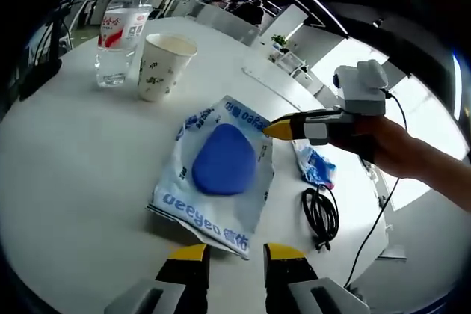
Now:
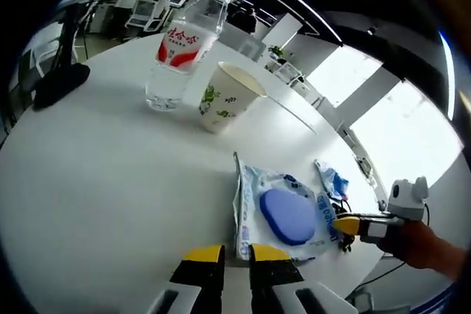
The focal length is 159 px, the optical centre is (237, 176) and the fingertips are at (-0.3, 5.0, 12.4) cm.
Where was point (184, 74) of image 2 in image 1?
[119, 51]
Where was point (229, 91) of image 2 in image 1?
[152, 58]
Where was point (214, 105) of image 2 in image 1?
[143, 73]
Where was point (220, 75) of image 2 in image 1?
[146, 46]
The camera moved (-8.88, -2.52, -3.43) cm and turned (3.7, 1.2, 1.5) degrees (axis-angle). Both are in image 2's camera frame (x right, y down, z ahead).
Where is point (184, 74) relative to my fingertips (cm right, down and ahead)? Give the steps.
Same point in image 1: (119, 51)
Lens distortion: too large to triangulate
Depth by eye ~ 13.6 cm
Right of the camera ~ -5.6 cm
Down from the camera ~ -10.8 cm
Offset = (right, down, depth) - fingertips = (-5.6, -10.8, 13.6) - (-0.3, 5.0, 12.4) = (-5.3, -15.8, 1.2) cm
Would closing now pinch that exact spot? no
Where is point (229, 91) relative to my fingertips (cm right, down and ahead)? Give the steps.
Same point in image 1: (152, 58)
Lens distortion: too large to triangulate
Depth by eye ~ 15.4 cm
Right of the camera ~ -0.9 cm
Down from the camera ~ -9.2 cm
Offset = (right, down, depth) - fingertips = (-0.9, -9.2, 15.4) - (-0.3, 5.0, 12.4) = (-0.6, -14.2, 3.0) cm
Would closing now pinch that exact spot? no
